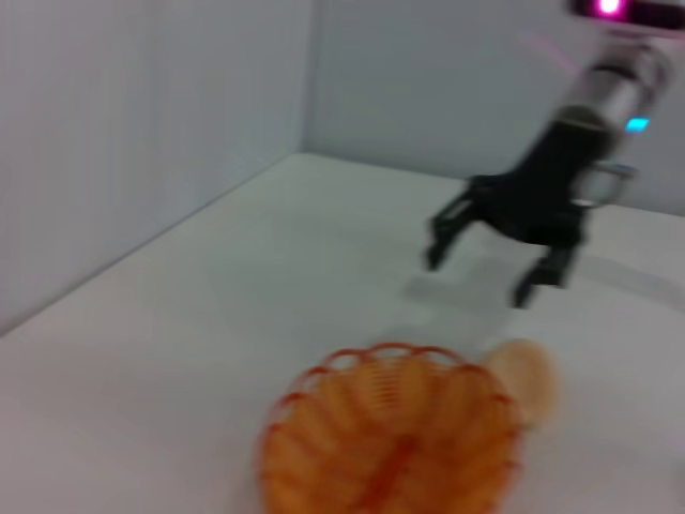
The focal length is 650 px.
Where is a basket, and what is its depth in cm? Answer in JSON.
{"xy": [393, 427], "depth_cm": 39.2}
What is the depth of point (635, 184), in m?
0.822
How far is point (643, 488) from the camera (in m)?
0.380
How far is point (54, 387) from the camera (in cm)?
42.0
